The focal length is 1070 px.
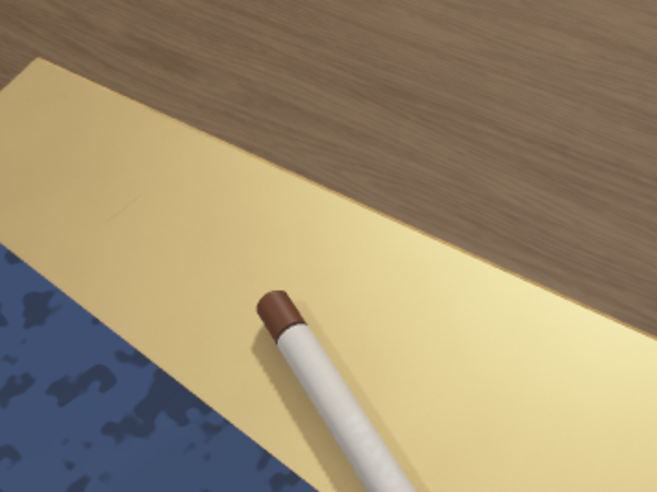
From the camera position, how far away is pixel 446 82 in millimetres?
1152

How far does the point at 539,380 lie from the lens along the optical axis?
236mm

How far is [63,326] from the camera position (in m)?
0.270

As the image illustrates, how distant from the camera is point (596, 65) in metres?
1.123

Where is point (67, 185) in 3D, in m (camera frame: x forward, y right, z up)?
(0.298, -0.071, 0.017)

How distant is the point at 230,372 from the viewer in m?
0.253

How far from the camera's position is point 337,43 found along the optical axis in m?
1.220

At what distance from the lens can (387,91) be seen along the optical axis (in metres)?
1.161

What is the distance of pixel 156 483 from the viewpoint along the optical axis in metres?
0.241

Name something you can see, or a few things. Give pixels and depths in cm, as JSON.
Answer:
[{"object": "pen", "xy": [378, 468], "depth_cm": 22.3}]
